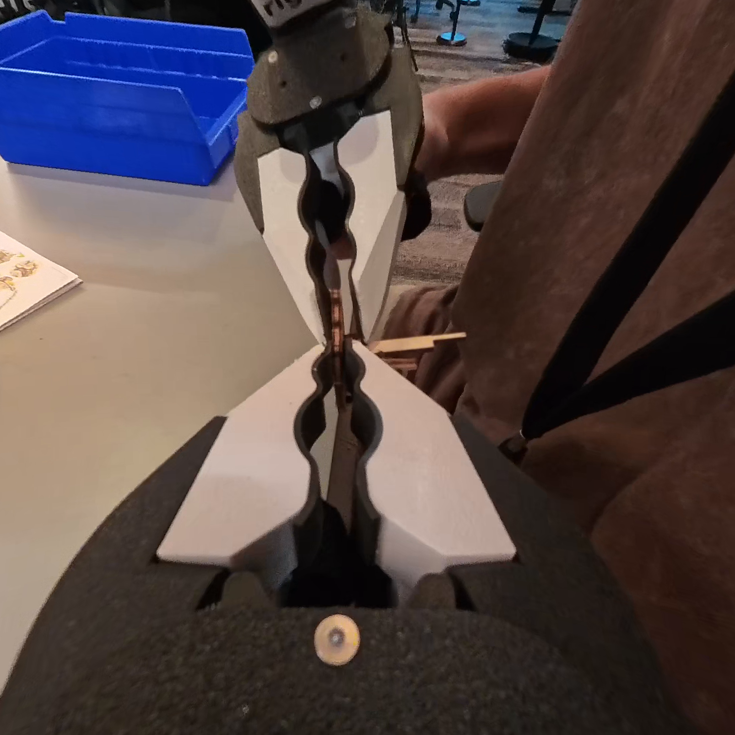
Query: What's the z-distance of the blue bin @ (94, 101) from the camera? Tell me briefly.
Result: The blue bin @ (94, 101) sits about 37.9 centimetres away.
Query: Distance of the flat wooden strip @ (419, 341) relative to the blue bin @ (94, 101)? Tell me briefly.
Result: Close to 46.2 centimetres.
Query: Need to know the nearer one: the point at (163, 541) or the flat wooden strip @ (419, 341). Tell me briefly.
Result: The point at (163, 541), I think.
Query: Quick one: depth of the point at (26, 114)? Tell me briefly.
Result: Depth: 39.5 centimetres.
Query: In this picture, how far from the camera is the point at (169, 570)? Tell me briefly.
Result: About 5.8 centimetres.
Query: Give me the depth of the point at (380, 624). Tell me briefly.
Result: About 5.0 centimetres from the camera.
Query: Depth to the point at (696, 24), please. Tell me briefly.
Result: Maybe 14.4 centimetres.
